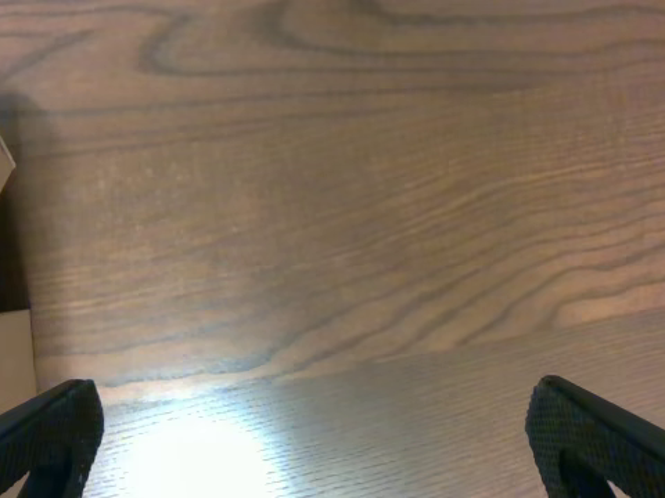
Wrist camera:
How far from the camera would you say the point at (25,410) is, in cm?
Looks like 7.6 cm.
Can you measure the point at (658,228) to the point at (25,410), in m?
0.442 m
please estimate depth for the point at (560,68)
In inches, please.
Estimated at 14.5 in.
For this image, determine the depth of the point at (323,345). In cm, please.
Around 34.7 cm.
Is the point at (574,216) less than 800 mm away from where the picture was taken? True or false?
true
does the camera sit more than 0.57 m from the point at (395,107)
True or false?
false
